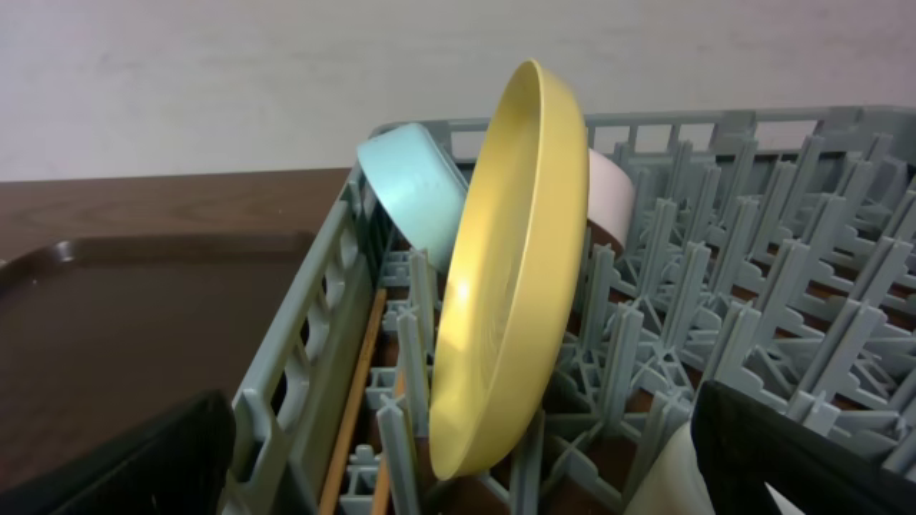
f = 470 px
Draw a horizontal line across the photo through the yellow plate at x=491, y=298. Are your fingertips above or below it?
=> below
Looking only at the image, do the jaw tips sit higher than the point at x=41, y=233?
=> no
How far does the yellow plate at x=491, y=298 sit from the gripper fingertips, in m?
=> 0.185
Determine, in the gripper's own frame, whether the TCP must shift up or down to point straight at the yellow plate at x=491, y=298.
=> down
